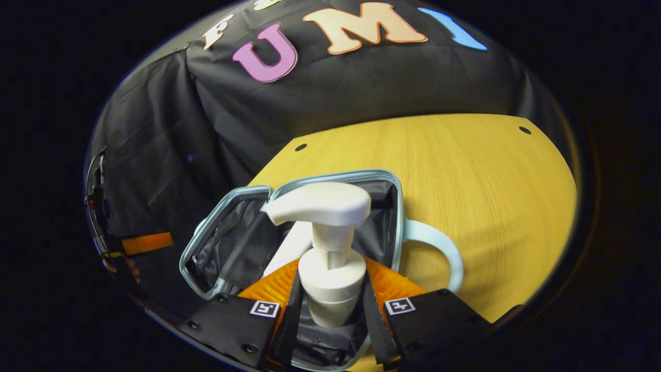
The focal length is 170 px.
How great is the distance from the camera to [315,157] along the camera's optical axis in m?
0.526

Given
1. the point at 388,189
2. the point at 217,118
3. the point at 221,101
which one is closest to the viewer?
the point at 388,189

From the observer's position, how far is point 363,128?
1.852ft

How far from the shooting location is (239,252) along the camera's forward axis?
219mm

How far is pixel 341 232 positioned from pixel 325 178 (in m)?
0.216

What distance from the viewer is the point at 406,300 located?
62 millimetres

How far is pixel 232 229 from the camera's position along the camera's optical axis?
0.331 meters

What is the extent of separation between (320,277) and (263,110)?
2.546 feet

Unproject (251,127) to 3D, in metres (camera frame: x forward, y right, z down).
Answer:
(0.709, -0.397, -0.357)

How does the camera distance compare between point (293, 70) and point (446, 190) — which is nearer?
point (446, 190)

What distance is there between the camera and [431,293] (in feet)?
0.206

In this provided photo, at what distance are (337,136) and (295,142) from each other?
0.211 m

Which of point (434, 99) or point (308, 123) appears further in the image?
point (308, 123)

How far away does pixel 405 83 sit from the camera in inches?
16.53

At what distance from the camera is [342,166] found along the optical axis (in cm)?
44.2

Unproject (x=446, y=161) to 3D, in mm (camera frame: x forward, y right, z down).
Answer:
(307, 269, -76)

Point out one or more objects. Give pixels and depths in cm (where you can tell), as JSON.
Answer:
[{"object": "wooden table", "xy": [464, 166], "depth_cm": 27.4}, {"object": "white pump bottle", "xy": [323, 207], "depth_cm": 7.7}, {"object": "tube", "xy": [289, 246]}]

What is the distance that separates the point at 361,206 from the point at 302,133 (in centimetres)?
71.0
